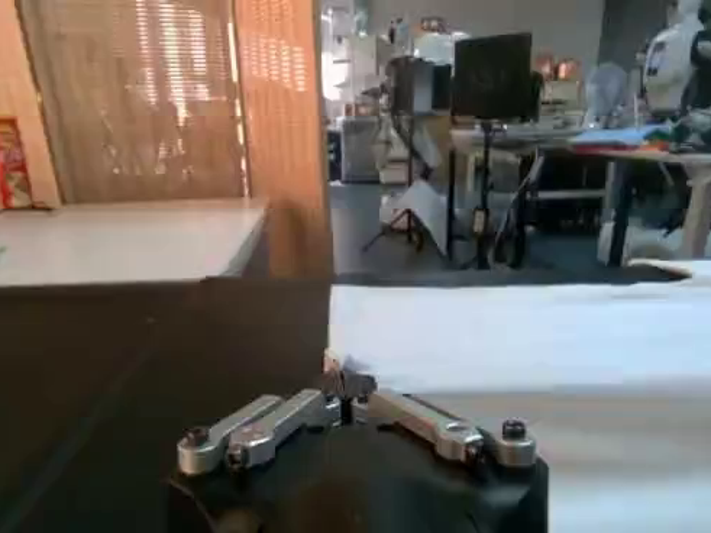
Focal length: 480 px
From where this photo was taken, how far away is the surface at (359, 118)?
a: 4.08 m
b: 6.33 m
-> b
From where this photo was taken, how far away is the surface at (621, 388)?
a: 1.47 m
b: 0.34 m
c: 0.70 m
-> b
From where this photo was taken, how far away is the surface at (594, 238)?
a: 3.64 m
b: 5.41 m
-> a
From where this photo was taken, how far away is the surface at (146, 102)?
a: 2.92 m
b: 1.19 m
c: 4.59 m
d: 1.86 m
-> b
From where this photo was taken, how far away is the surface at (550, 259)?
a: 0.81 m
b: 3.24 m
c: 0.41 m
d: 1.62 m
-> b
